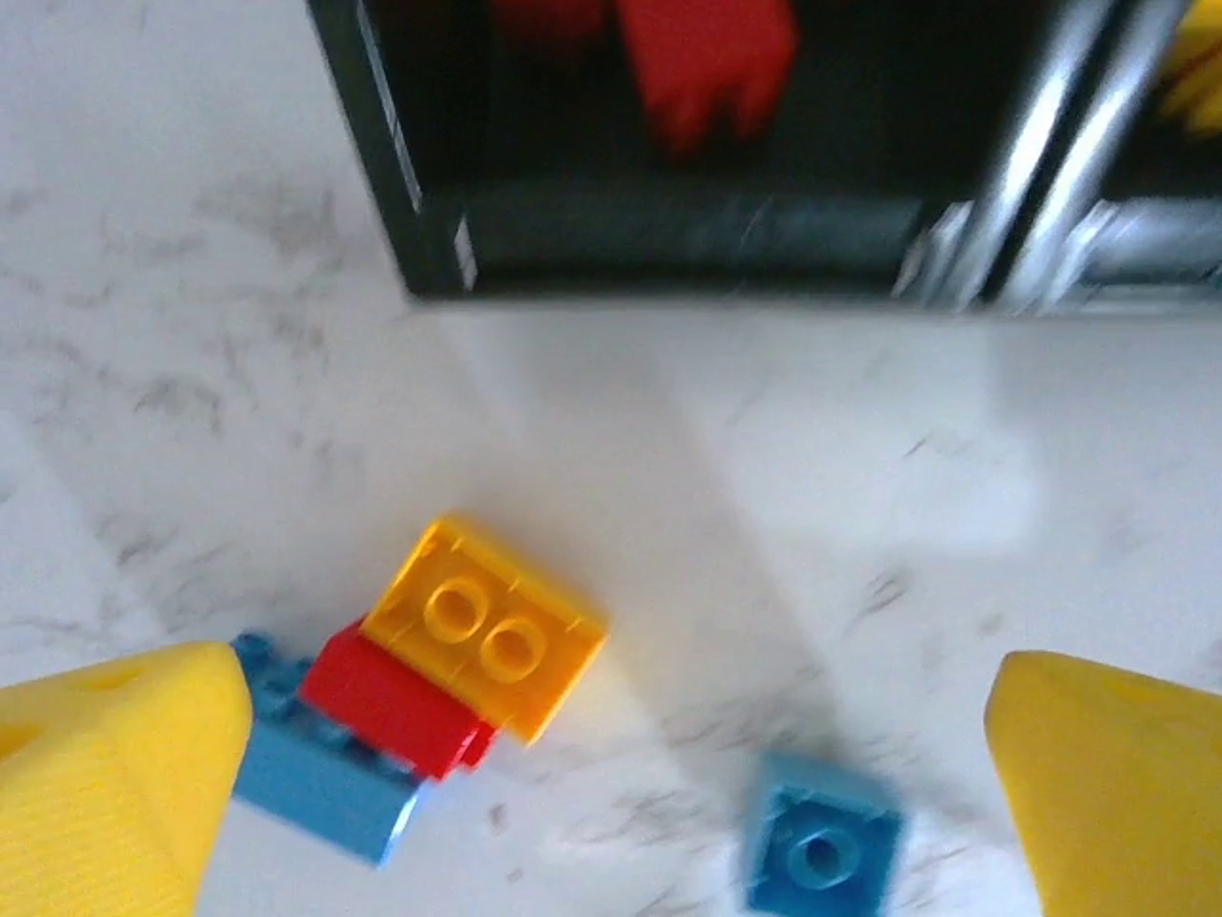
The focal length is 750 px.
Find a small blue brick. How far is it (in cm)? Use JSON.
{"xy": [821, 849], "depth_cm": 17.1}
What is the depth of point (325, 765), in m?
0.17
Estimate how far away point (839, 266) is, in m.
0.15
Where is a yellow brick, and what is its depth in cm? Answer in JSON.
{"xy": [482, 623], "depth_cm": 17.3}
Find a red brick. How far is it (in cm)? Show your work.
Position in the image: (398, 702)
Edges: (321, 653), (464, 765)
Span in pixels = sqrt((464 - 321)**2 + (765 - 653)**2) = 182 px
Physical span ~ 4.0 cm
Depth = focal length * physical span / span in pixels = 750 * 4.0 / 182 = 16.5 cm
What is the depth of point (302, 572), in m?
0.20
